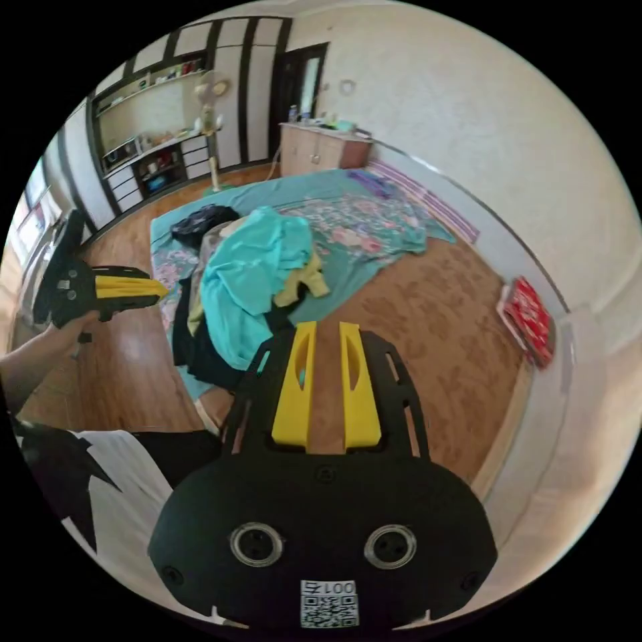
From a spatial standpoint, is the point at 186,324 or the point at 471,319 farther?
the point at 471,319

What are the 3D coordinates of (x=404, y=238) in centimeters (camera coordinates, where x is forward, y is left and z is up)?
(107.7, -52.6, 57.5)

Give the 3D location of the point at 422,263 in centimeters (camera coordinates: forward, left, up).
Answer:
(99.9, -59.4, 38.4)

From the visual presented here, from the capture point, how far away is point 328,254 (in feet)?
2.90

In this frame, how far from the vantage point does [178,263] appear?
729 millimetres

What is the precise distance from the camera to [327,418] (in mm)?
561

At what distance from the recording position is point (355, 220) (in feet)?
3.52

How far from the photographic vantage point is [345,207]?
1132 mm

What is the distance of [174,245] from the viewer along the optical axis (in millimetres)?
772

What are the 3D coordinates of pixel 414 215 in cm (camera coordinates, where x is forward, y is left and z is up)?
(129.4, -76.1, 92.4)

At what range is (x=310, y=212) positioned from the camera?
3.371 feet

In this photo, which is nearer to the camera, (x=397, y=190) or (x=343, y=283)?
(x=343, y=283)

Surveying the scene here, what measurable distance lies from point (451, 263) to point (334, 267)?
87.9 cm

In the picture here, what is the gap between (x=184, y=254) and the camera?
758mm

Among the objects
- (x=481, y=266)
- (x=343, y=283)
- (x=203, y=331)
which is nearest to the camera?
(x=203, y=331)

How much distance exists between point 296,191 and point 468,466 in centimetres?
183.3

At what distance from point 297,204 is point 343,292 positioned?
72.0 centimetres

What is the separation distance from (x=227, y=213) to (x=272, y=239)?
0.46 m

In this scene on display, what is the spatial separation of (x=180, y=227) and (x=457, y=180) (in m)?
2.20

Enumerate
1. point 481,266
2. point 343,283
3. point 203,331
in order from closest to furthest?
point 203,331
point 343,283
point 481,266

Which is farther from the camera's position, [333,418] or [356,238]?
[356,238]

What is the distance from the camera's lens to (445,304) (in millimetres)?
862

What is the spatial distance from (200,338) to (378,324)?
0.66 metres
